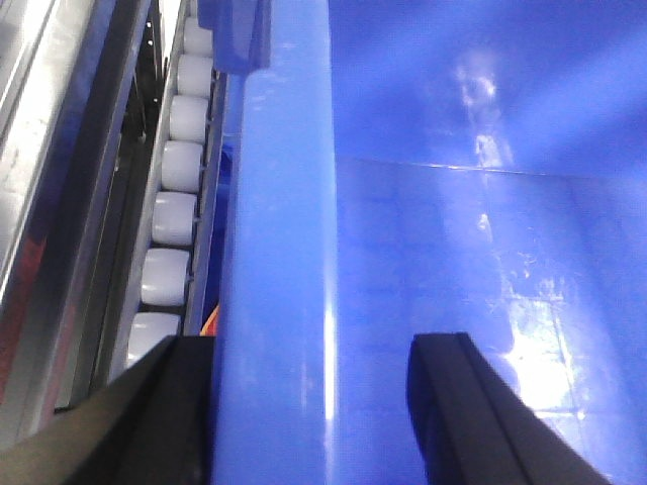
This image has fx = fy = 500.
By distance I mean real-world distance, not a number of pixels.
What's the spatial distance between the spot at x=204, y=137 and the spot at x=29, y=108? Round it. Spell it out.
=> Ten centimetres
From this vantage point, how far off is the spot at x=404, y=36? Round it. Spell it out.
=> Twenty-three centimetres
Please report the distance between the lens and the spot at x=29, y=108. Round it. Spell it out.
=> Twenty-eight centimetres
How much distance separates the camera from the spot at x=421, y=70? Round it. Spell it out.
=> Twenty-five centimetres
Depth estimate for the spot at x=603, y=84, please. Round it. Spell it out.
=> Twenty-six centimetres
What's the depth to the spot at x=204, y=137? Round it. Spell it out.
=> Thirty-three centimetres
